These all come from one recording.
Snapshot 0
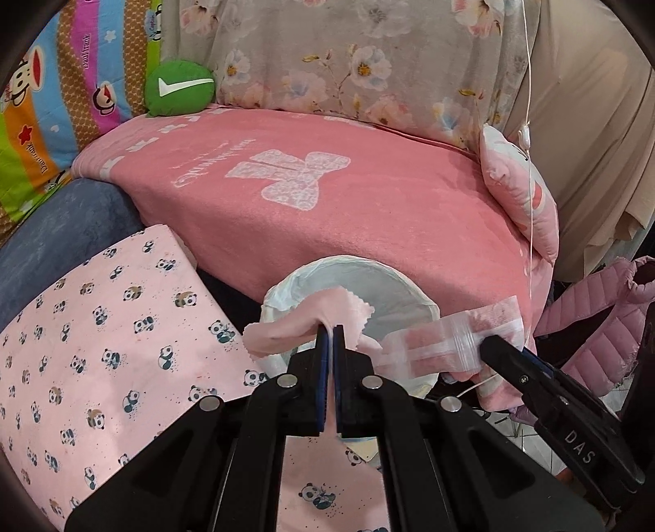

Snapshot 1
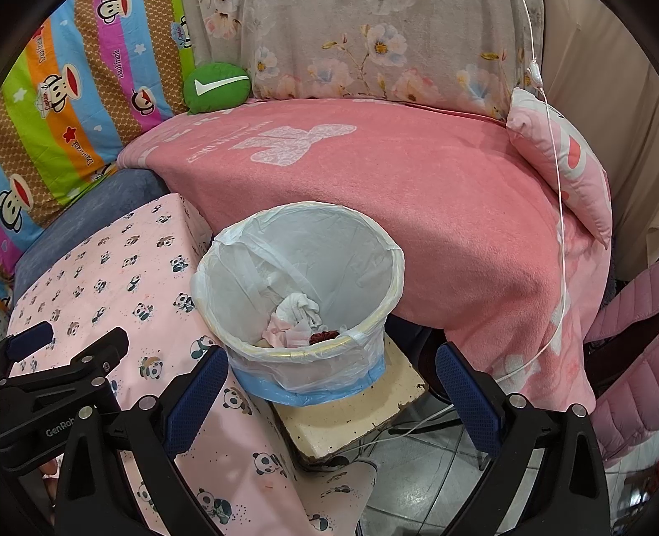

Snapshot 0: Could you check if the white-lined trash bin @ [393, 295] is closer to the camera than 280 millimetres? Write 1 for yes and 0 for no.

0

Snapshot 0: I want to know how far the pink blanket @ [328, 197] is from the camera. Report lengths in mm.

457 millimetres.

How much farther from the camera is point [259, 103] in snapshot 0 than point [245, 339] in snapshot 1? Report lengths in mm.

525 millimetres.

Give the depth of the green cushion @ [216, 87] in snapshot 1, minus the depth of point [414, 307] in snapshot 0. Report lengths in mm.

550 millimetres.

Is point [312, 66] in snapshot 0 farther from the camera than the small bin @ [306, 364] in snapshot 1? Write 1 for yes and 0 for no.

1

